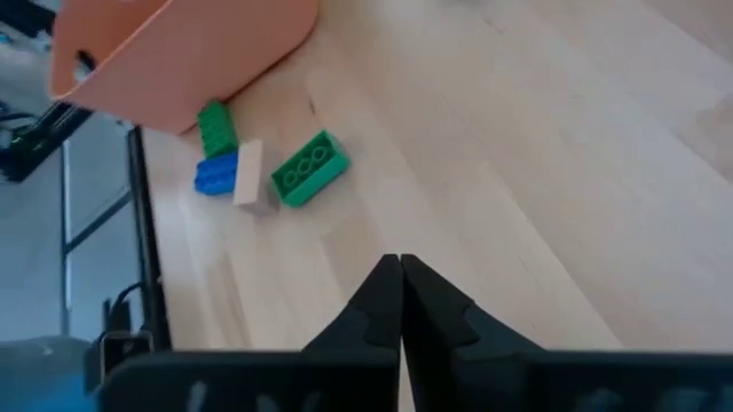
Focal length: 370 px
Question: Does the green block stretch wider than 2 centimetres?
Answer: yes

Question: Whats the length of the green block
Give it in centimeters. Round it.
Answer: Maybe 7 centimetres.

